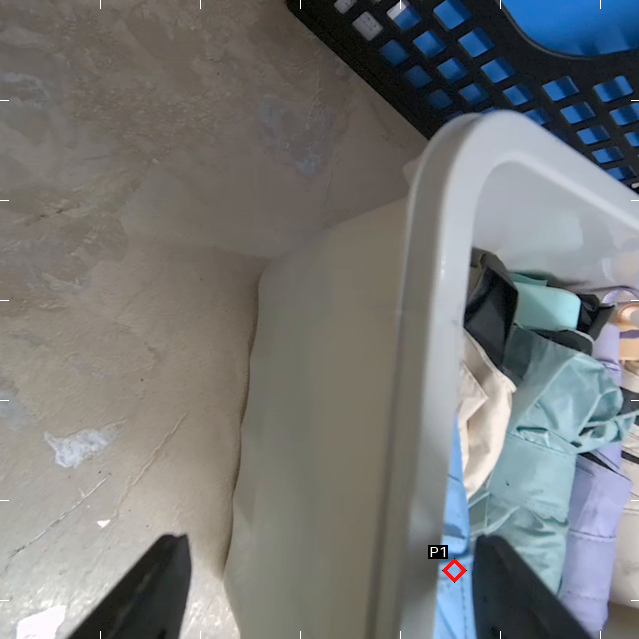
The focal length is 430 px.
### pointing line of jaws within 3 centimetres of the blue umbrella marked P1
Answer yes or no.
no

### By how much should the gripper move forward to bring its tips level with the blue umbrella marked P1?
2.5 centimetres

